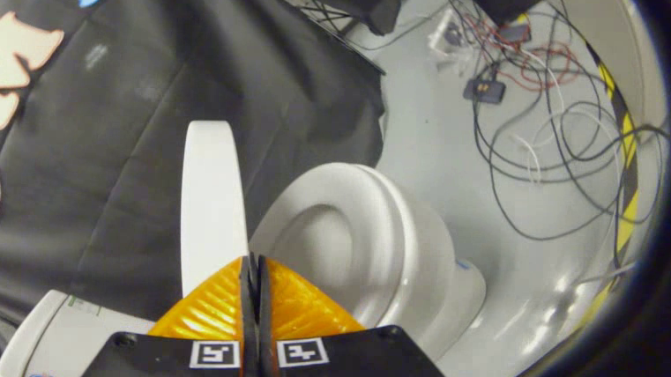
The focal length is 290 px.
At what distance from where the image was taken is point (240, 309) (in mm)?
97

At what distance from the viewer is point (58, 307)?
252 mm

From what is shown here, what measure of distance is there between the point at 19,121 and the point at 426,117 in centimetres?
111.1

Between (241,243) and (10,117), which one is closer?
(241,243)

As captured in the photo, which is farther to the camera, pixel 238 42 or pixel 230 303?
pixel 238 42

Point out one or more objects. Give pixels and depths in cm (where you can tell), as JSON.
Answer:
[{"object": "white toilet lid", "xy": [212, 199]}, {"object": "grey floor", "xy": [432, 137], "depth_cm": 73.2}, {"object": "yellow-and-black striped strip", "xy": [626, 173]}, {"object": "small black box", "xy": [483, 89], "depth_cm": 60.3}, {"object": "white tank", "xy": [62, 349]}]

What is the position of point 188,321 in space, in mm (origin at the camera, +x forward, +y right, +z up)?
(83, -47, -57)

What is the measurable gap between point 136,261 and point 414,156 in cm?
80.9

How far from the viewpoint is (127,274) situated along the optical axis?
599 millimetres

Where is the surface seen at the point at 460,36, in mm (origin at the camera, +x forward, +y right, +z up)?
(673, 402, 463)

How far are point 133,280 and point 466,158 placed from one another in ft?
2.981

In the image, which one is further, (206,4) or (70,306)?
(206,4)

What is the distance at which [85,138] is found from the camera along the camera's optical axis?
497 mm

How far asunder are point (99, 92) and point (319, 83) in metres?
0.640

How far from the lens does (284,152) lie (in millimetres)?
792

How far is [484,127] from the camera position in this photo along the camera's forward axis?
595 millimetres

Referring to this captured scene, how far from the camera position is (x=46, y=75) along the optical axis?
0.394 meters

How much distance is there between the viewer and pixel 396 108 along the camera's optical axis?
893 mm
